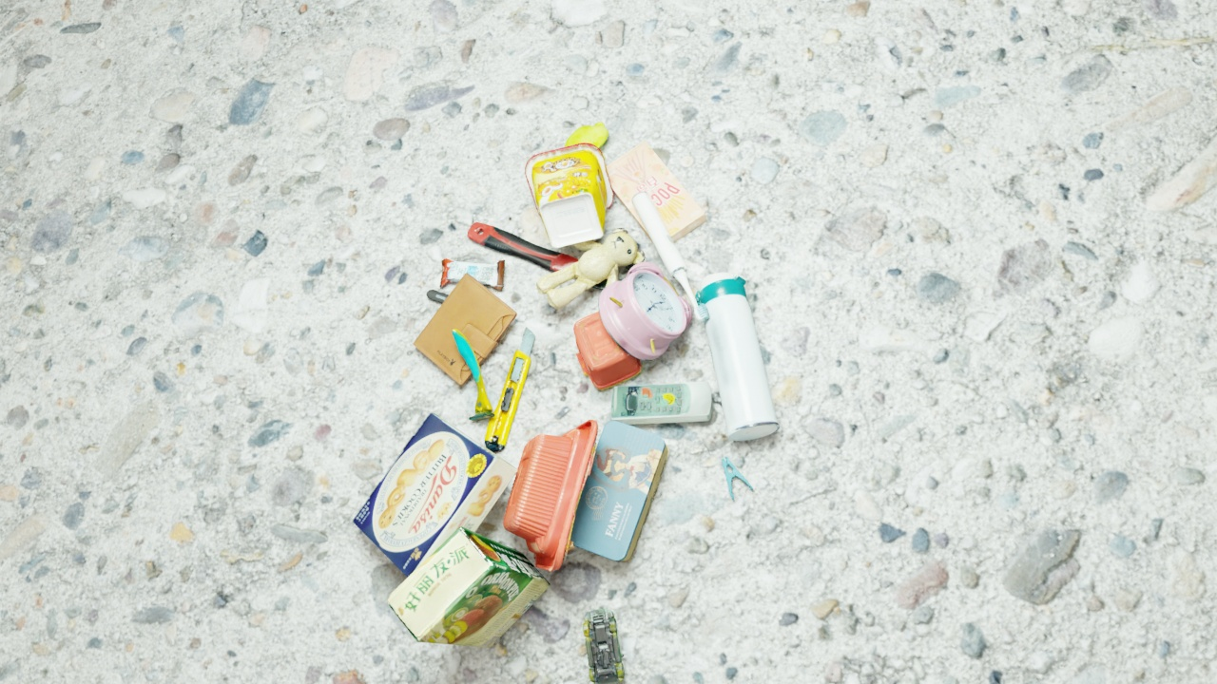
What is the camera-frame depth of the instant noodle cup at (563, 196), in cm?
122.9
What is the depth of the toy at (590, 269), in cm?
121.4
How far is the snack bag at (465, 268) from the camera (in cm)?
128.6
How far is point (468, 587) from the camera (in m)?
0.989
